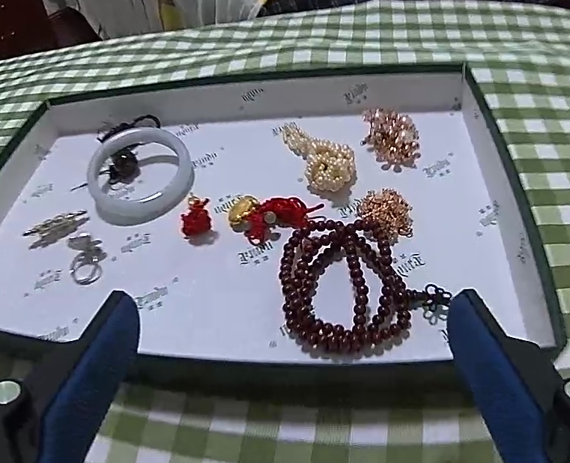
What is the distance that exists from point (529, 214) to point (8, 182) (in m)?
0.332

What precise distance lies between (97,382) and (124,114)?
287 mm

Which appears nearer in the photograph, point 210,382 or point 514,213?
point 210,382

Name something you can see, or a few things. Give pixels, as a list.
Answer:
- pearl string (329, 166)
- dark red bead bracelet (347, 286)

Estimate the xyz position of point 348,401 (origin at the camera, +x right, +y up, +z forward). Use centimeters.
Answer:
(2.6, -7.1, 18.2)

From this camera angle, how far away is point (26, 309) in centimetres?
23.3

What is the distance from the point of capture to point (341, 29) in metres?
0.452

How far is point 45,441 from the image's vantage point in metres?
0.066

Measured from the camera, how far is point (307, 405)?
0.603 feet

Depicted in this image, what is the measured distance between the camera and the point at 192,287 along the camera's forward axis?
0.761 ft

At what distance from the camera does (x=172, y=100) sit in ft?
1.060

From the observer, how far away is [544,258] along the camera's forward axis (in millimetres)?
170

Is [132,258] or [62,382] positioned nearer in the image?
[62,382]

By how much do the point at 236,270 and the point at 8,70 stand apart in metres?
0.552

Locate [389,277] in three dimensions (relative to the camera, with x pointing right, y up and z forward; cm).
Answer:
(4.9, -2.2, 21.3)

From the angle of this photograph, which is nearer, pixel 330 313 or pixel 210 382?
pixel 210 382

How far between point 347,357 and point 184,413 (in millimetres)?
75

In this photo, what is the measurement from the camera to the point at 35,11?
1759 millimetres
